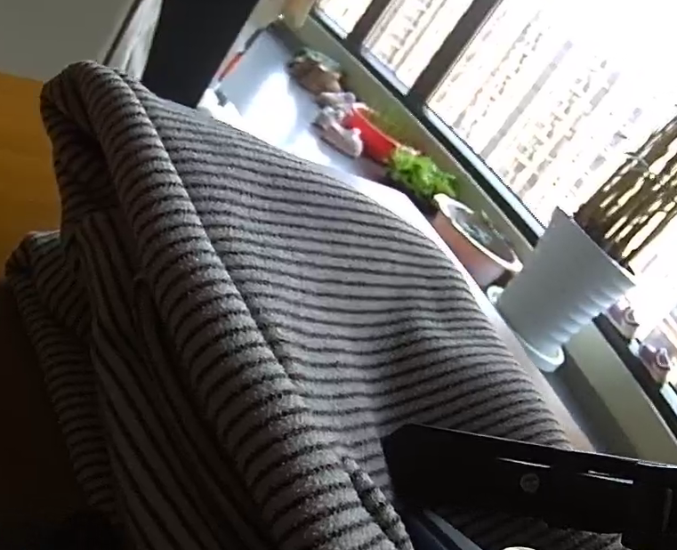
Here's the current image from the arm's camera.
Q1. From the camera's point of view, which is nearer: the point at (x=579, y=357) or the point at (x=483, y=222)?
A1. the point at (x=579, y=357)

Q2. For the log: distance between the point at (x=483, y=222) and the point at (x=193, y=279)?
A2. 2.38 m

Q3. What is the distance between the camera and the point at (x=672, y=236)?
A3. 1.96 m

